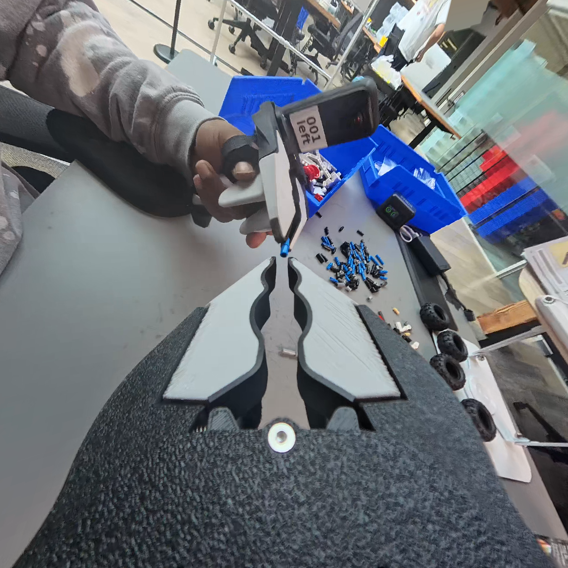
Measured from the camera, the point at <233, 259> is 0.3 metres away.
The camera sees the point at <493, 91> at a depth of 4.4 metres.
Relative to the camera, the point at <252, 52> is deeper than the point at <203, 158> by 2.6 metres.
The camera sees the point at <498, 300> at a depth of 2.9 metres.
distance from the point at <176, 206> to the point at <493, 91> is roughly 6.6 metres
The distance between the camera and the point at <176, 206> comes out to 0.3 metres.
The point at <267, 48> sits 2.9 metres from the camera.
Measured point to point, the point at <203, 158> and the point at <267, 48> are 3.8 metres apart.
